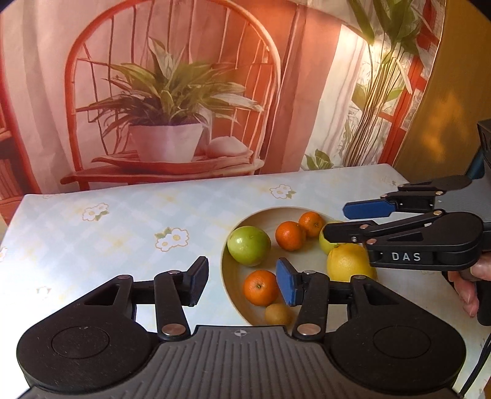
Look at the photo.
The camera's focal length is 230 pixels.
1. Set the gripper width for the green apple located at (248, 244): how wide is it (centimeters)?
about 4.6 cm
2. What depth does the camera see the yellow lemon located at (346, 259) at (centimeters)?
about 22.8 cm
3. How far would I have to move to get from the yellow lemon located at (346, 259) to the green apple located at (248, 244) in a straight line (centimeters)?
about 11.1 cm
